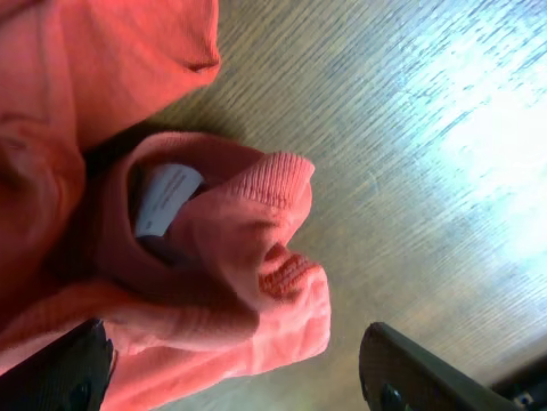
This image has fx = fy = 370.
How far away does the point at [259, 167] sit from the point where this was shot? Tell me briefly.

Depth: 11.6 cm.

If you measured straight from the point at [460, 94] to the point at [259, 167] with a ruler, what would you get? Tell me briefly.

Estimated: 8.8 cm.

Please estimate how far the point at [1, 272] lies from the point at [300, 268]. Tell me briefly.

Roughly 10.2 cm.

Which is the closer of the two, the point at [1, 272] or the point at [279, 369]? Answer in a sentence.

The point at [1, 272] is nearer.

Depth estimate for the point at [460, 94], please. Tell me briefly.

Estimated at 14.9 cm.

What's the 3D distance the point at [279, 369] to the point at [496, 309]? Tell me briefly.

Around 11.9 cm, point to point.

For this image, is the camera closer to the point at [300, 268] or not, when compared with the point at [528, 244]? (Y/N)

Y

Looking at this photo, what's the depth of the point at [496, 309]? Tell me briefly.

Somewhere near 20.7 cm.

